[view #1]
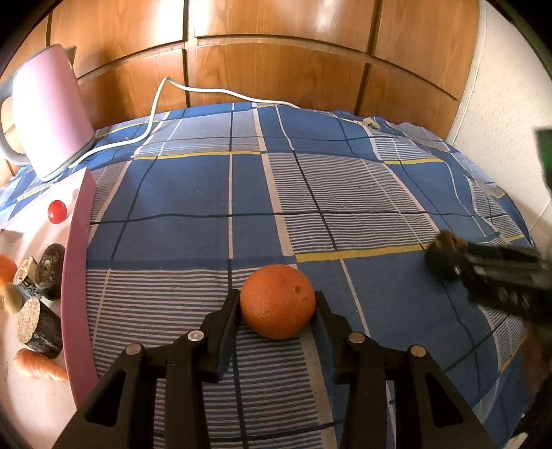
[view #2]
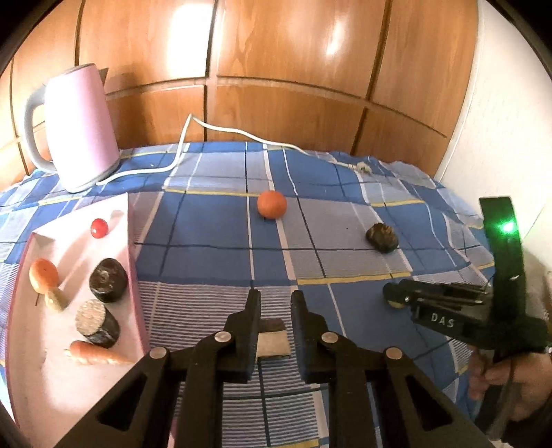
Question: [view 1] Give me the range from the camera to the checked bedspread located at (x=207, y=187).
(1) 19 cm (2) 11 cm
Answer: 1

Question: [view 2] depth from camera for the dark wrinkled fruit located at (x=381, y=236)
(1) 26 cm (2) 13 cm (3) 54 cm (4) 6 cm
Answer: 1

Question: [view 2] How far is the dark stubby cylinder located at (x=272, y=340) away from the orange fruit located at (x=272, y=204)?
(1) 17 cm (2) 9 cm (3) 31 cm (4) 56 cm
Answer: 1

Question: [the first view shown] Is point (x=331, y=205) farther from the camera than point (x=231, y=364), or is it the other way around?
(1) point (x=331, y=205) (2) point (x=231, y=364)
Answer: 1

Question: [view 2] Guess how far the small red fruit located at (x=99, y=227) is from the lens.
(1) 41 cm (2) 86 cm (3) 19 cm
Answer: 3

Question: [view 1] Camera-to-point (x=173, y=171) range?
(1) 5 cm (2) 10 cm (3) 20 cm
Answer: 3

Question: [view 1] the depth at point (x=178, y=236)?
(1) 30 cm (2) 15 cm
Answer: 2

